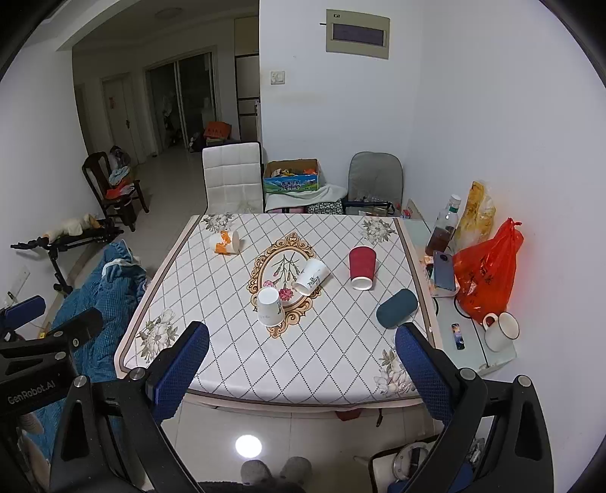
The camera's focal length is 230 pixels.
Q: In the photo, is the white paper cup near (314, 272) further right or further left than the blue quilted cloth near (116, 293)?
A: right
Q: In camera-relative terms, what left/right, up/down and forward/back movement carries the red cup near (363, 257) to the position of the white paper cup near (314, 272)? Use metres. Use signs: + is right and down and forward.
A: [-0.148, 0.042, -0.032]
Q: Does the red cup near (363, 257) have a width above 0.04 m? (Y/N)
A: Y
